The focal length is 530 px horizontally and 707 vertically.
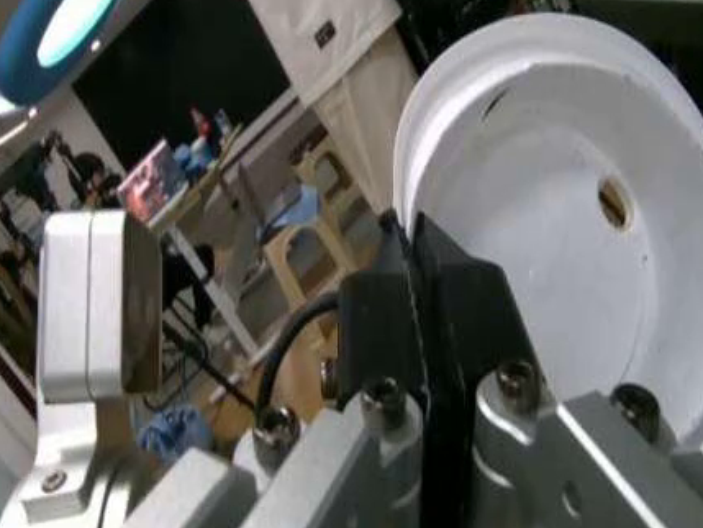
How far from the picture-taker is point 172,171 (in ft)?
8.645

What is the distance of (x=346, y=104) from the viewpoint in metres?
1.237

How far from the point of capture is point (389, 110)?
124.0 cm

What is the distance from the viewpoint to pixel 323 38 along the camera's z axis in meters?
1.167
